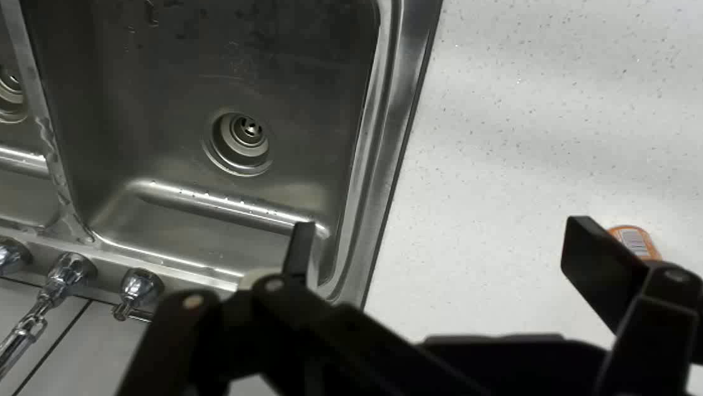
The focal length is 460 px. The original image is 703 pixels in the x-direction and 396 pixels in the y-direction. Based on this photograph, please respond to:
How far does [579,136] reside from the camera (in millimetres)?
448

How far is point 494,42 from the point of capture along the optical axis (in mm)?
414

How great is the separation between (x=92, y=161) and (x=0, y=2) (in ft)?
0.714

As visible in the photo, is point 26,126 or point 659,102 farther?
point 26,126

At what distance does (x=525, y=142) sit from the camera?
46.2cm

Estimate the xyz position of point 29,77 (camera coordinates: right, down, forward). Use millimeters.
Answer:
(-380, -143, 545)

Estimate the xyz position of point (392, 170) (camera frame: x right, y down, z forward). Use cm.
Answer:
(4.4, -3.0, 49.5)

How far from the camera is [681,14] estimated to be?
1.233 feet

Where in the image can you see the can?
(635, 242)

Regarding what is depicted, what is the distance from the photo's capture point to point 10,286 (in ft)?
2.347

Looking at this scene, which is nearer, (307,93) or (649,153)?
(649,153)

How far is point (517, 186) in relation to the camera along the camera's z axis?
491 millimetres

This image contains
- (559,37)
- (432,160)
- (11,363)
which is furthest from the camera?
(11,363)

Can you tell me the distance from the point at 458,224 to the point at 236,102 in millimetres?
328

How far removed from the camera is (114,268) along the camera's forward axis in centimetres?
66.0

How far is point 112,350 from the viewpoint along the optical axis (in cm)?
67.8

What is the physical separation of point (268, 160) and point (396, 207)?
22.5cm

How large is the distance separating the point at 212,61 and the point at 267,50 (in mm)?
78
